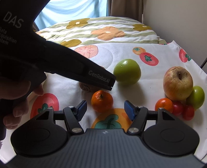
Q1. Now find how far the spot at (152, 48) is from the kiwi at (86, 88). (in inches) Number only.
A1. 11

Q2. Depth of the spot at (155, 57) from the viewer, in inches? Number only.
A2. 10

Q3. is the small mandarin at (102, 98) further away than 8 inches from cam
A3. no

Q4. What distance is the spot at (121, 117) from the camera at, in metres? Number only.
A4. 0.16

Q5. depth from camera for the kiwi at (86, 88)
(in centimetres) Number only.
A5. 18

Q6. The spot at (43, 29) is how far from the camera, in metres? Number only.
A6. 0.93

